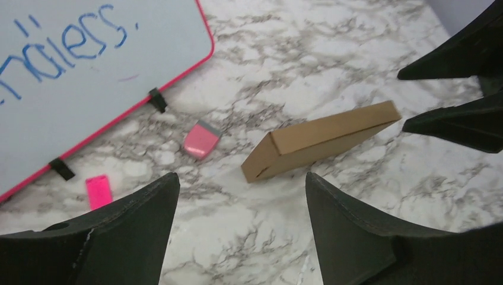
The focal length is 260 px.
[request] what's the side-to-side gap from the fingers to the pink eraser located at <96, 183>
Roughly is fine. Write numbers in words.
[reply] Left: one hundred ninety-five millimetres.
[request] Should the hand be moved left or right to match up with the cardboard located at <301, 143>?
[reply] Right.
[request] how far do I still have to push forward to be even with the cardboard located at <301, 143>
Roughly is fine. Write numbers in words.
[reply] One hundred four millimetres.
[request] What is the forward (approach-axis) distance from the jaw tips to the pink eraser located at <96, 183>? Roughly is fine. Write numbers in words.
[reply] Ninety-five millimetres.
